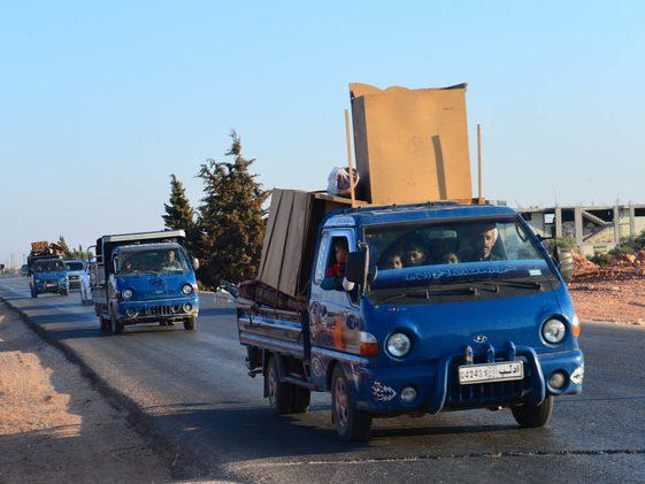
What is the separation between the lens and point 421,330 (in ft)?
27.4

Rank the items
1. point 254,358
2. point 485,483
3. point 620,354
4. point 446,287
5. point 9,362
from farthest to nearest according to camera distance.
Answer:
point 9,362 → point 620,354 → point 254,358 → point 446,287 → point 485,483

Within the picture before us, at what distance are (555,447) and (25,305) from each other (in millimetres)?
47450

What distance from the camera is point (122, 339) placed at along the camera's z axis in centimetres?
2563

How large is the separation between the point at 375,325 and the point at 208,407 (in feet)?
15.7

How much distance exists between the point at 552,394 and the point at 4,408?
350 inches

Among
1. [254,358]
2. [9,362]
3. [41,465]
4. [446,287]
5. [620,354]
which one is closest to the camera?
[446,287]

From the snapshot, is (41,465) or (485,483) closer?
(485,483)

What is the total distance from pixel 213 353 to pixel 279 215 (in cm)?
863

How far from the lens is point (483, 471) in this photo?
7706 mm

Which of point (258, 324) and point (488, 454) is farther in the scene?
point (258, 324)

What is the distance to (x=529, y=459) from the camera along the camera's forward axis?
8.08 meters

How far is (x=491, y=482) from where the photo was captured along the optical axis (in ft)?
24.1

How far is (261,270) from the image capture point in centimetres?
1223

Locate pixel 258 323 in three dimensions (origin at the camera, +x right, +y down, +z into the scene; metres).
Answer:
(-0.70, 0.88, 11.85)

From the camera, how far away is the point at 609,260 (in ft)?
163

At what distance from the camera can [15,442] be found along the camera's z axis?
11.8 meters

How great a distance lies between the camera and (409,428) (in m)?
9.92

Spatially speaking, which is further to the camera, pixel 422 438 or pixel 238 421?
pixel 238 421

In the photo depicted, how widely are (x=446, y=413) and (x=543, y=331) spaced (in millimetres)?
2403

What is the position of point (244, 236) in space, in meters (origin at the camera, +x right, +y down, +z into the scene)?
(-4.62, -0.34, 64.71)

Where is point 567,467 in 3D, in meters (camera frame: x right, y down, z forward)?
(1.72, 1.58, 7.70)

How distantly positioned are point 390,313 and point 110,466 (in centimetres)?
316
